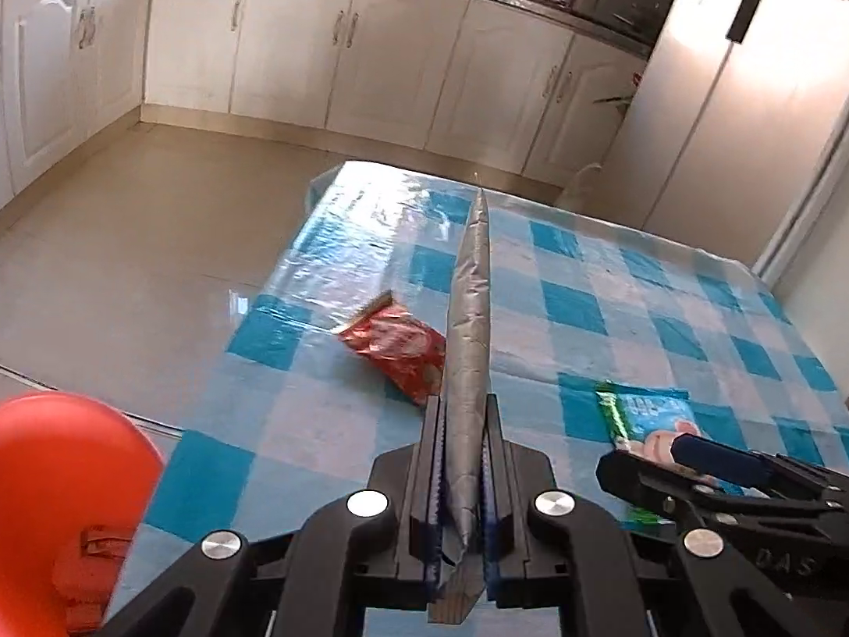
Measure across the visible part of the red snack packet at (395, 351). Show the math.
Actual span ~ 3.6 cm
Edges: (380, 370), (421, 321)
Apparent span = sqrt((421 - 380)**2 + (370 - 321)**2) = 64 px
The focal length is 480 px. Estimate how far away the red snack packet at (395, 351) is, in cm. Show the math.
Distance from the camera = focal length * actual span / apparent span = 480 * 3.6 / 64 = 27.0 cm
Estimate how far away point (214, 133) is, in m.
1.671
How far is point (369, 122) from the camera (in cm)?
170.5
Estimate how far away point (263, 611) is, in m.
0.061
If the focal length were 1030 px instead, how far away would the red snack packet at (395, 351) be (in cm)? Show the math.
Distance from the camera = focal length * actual span / apparent span = 1030 * 3.6 / 64 = 57.9 cm
